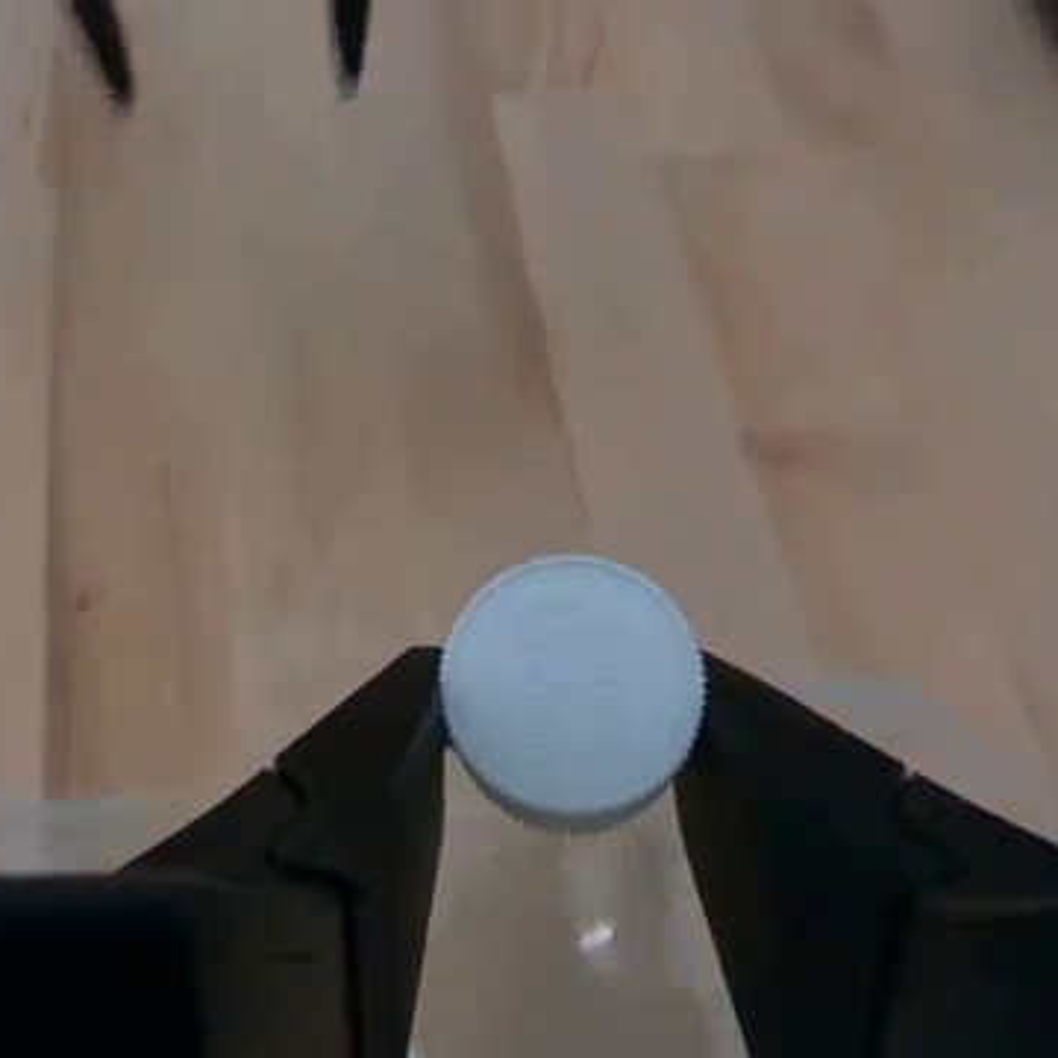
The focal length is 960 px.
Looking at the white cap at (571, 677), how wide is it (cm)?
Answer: About 2.7 centimetres, judging by the image.
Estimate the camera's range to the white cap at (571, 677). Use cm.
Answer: About 9.4 centimetres from the camera.
